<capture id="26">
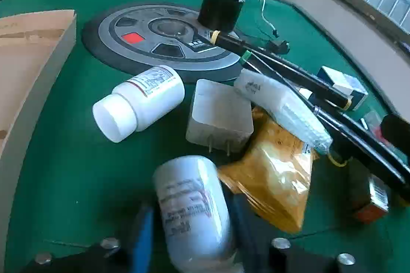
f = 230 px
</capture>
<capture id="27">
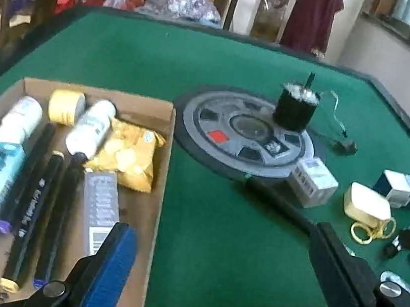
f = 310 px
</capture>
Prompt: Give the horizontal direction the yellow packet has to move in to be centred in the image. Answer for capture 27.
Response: right

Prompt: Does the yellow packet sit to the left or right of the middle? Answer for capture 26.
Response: right

